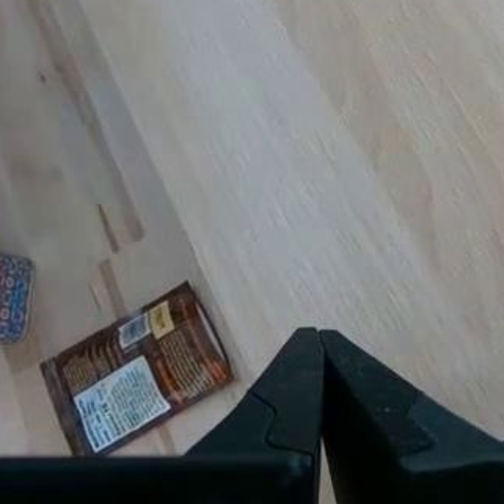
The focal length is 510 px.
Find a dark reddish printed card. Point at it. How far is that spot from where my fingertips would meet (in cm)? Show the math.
Where the fingertips would meet: pixel (320, 349), depth: about 10.9 cm
Dark reddish printed card: pixel (148, 365), depth: about 33.5 cm
Ahead = object depth - fingertip depth = 33.5 - 10.9 = 22.6 cm
Right of the fingertips: about -9.2 cm
Down from the fingertips: about 4.9 cm
Straight-line distance = sqrt(ahead^2 + right^2 + down^2) = sqrt(22.6^2 + (-9.2)^2 + 4.9^2) = 24.9 cm
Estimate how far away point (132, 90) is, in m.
0.23
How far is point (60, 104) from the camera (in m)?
0.42
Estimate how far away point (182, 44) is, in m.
0.23
